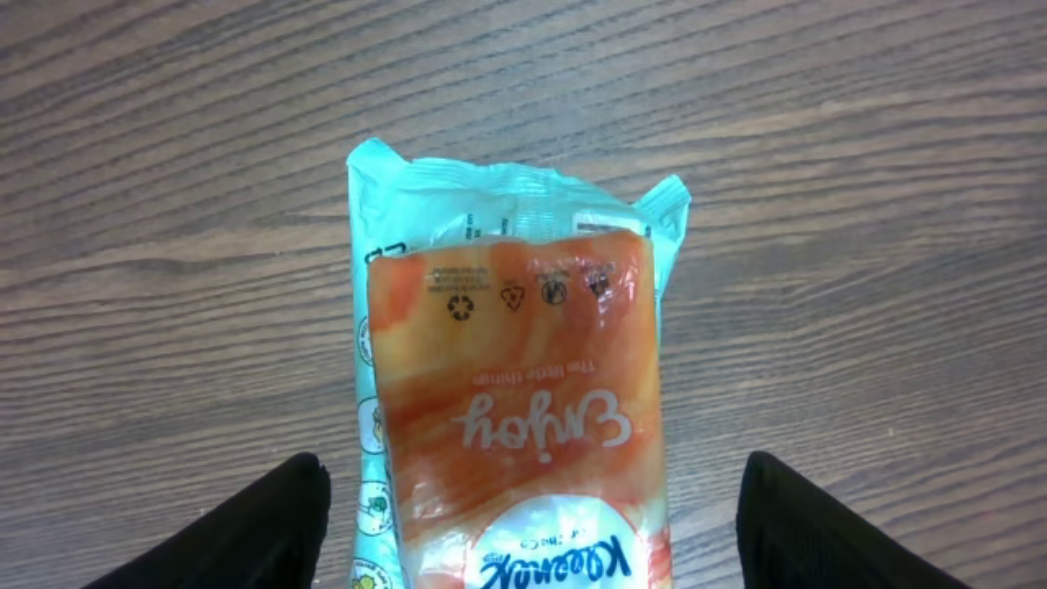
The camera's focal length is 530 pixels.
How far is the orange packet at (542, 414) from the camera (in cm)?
9.8
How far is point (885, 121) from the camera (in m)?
0.221
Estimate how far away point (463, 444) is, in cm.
9.5
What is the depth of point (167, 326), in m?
0.223
